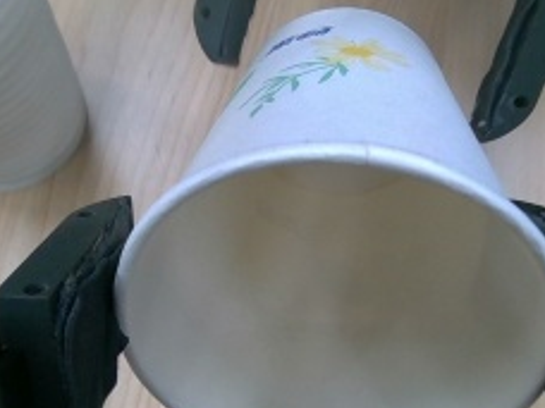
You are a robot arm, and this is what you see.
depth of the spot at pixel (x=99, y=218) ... 9 cm
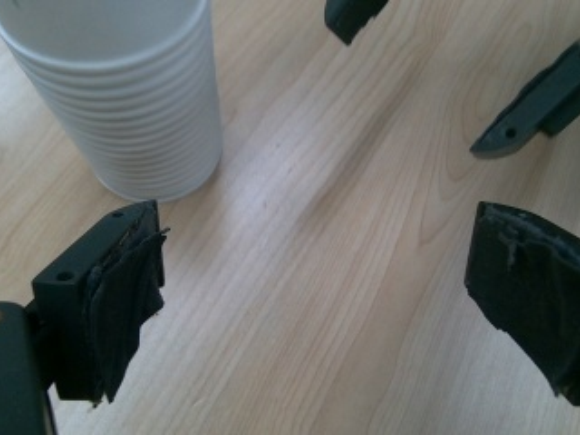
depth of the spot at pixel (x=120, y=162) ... 17 cm
